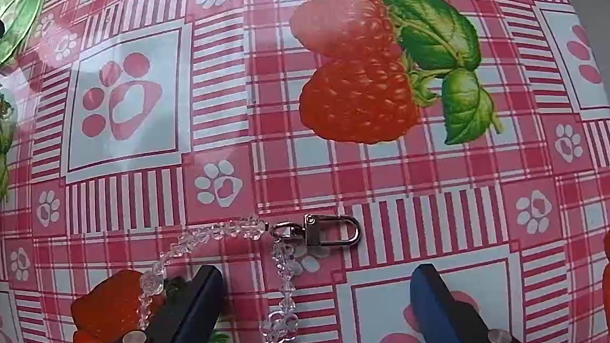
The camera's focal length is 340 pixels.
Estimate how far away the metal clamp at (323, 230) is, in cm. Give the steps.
True span ≈ 3.4 cm
Opposite edges: (268, 229), (361, 231)
Apparent span = √((361 − 268)² + (231 − 229)²) = 93 px
Distance from the camera = focal length × true span ÷ apparent span = 340 × 3.4 ÷ 93 = 12.4 cm
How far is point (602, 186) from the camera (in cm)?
12.2
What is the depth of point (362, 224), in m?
0.126
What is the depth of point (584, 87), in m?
0.131
